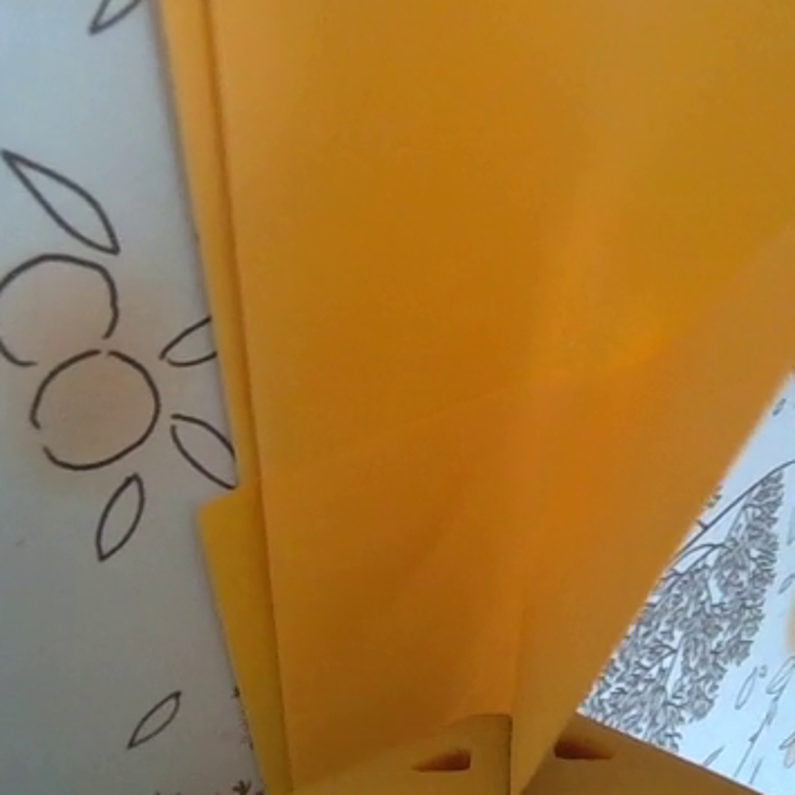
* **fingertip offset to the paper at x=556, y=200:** 0 inches right, 2 inches up, 1 inch forward
